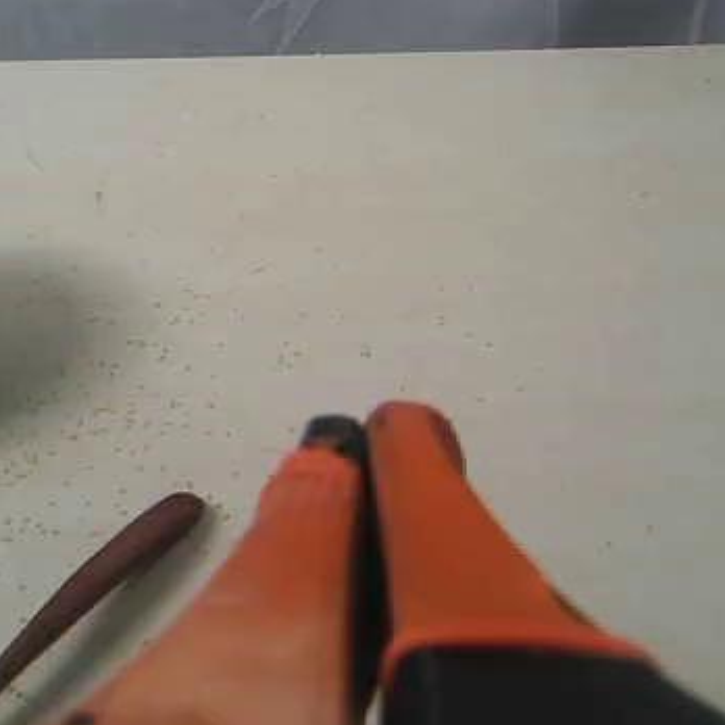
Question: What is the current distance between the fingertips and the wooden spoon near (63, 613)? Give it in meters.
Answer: 0.217 m

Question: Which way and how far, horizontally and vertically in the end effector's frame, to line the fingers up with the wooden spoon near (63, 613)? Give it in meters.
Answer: 0.086 m to the left / 0.140 m down

